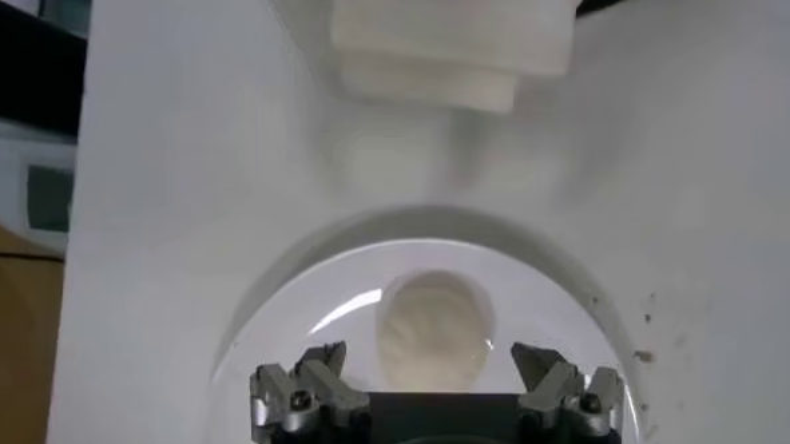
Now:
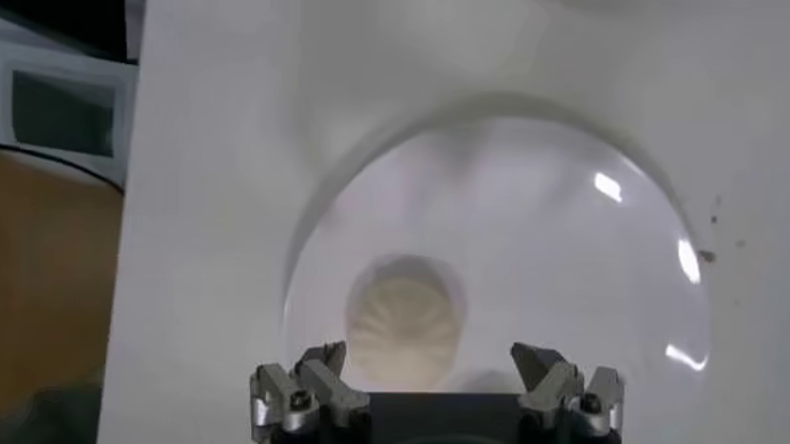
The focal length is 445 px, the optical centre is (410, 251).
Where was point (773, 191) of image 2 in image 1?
[709, 286]
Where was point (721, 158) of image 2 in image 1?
[649, 255]
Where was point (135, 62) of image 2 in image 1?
hidden
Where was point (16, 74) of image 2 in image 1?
[31, 168]
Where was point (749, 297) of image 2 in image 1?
[694, 398]
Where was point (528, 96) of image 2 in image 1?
[441, 208]
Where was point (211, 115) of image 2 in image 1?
[137, 247]
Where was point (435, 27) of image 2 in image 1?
[344, 149]
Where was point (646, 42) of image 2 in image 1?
[559, 145]
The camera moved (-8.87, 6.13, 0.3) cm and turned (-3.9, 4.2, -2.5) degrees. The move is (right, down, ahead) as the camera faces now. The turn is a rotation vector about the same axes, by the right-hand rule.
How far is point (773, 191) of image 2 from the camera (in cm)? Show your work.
Same point in image 1: (709, 286)
Lens distortion: small
Without the rotation = (709, 286) rotated by (3.9, -4.2, 2.5) degrees = (662, 266)
Disparity in x = 662 - 773 = -111 px
Pixels from centre = 662 - 410 = 252 px
Depth = (focal length * move right - pixels from centre * move ahead) / disparity = (445 * (-8.87) - 252 * 0.3) / (-111) = (-3947.15 - 75.6) / (-111) = -4022.75 / (-111) = 36.2 cm
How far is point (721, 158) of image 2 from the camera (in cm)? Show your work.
Same point in image 1: (649, 255)
Lens distortion: small
Without the rotation = (649, 255) rotated by (3.9, -4.2, 2.5) degrees = (609, 234)
Disparity in x = 609 - 721 = -112 px
Pixels from centre = 609 - 410 = 199 px
Depth = (focal length * move right - pixels from centre * move ahead) / disparity = (445 * (-8.87) - 199 * 0.3) / (-112) = (-3947.15 - 59.7) / (-112) = -4006.85 / (-112) = 35.8 cm
